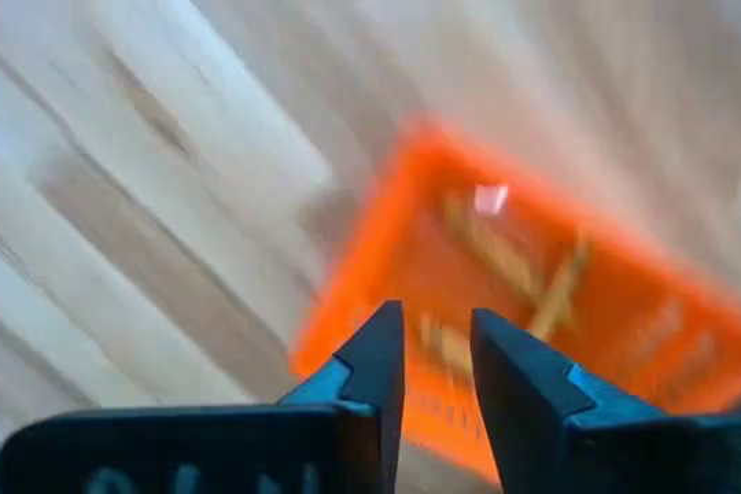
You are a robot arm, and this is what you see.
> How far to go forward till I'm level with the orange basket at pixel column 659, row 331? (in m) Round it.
approximately 0.08m
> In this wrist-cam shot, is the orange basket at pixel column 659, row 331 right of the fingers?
yes
